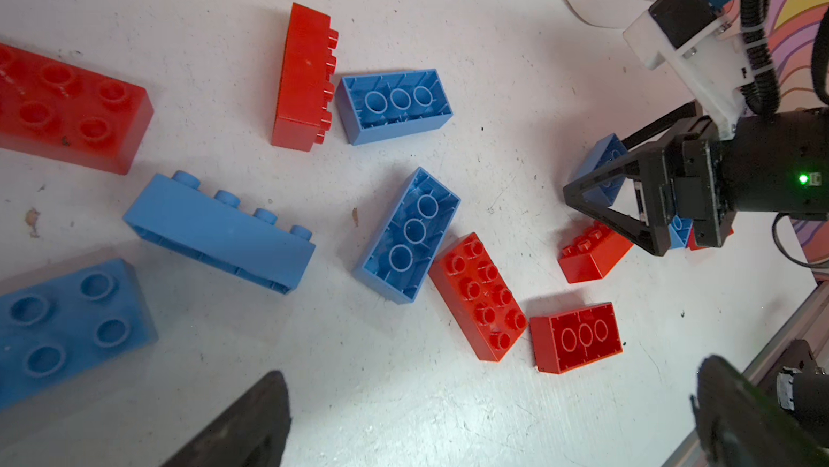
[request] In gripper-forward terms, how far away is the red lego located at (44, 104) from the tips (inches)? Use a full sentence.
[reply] The red lego located at (44, 104) lies ahead of the gripper tips, along the gripper axis, by 2.8 inches.
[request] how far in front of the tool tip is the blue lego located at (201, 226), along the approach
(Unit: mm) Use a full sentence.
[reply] The blue lego located at (201, 226) lies ahead of the gripper tips, along the gripper axis, by 58 millimetres.
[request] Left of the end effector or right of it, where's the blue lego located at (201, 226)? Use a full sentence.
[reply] With the gripper as reference, the blue lego located at (201, 226) sits to the left.
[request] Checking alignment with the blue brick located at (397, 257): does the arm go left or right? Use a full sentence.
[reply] To line up with the blue brick located at (397, 257), the gripper must shift left.
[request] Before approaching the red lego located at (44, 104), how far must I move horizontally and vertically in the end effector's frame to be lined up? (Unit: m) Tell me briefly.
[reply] You'd move 0.152 metres left and 0.054 metres up.
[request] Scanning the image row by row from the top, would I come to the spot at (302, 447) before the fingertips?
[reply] No.
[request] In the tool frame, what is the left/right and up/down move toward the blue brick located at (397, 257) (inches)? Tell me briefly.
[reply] The gripper should go 1.3 inches left and 1.2 inches down.
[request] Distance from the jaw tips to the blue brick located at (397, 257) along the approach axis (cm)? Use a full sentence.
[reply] Ignoring sideways offset, the blue brick located at (397, 257) is ahead of the fingertips along the tool axis by 9.6 centimetres.
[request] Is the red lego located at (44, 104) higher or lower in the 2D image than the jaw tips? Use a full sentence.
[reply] In the 2D image, the red lego located at (44, 104) appears higher than the jaw tips.
